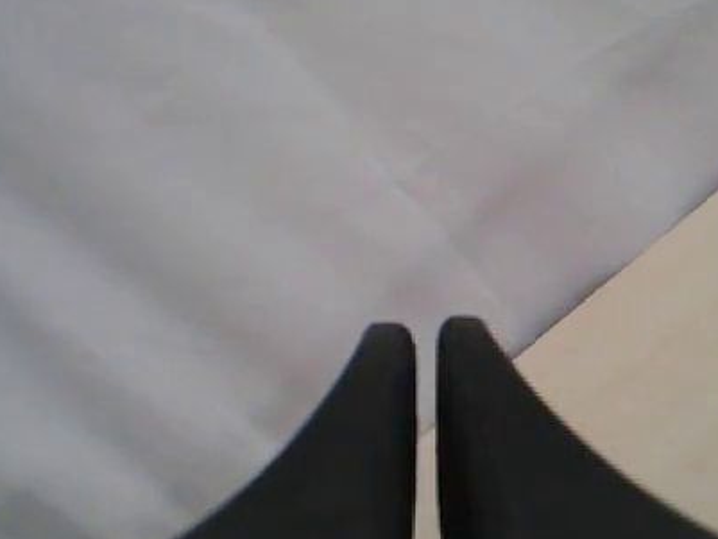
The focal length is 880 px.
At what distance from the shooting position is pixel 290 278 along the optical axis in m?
0.676

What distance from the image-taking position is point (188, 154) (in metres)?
0.622

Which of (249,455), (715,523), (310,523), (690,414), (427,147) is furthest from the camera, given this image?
(249,455)

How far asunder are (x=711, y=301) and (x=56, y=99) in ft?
1.505

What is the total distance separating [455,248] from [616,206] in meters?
0.127

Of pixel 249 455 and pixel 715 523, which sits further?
pixel 249 455

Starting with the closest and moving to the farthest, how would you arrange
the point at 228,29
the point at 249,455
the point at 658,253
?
the point at 228,29
the point at 658,253
the point at 249,455

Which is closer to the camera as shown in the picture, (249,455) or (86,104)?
(86,104)

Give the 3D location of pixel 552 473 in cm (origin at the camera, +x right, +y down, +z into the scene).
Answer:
(1.7, 1.8, 7.8)

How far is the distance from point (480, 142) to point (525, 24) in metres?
0.091

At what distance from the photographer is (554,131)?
634 millimetres

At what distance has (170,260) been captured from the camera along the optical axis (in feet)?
2.165

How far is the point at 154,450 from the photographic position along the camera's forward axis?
0.729m

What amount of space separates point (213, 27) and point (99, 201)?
152 millimetres

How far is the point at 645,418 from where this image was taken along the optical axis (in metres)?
0.557

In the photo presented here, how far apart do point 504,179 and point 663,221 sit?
134 mm

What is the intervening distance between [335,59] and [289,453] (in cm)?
53.5

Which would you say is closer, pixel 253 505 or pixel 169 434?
pixel 253 505

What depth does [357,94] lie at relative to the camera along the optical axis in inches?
23.97

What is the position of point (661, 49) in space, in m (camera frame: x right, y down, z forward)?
(0.214, -0.156, 0.609)

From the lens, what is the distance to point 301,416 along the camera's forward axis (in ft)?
2.410

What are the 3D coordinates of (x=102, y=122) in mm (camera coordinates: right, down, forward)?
(-175, -101, 605)

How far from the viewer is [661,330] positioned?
0.609 m
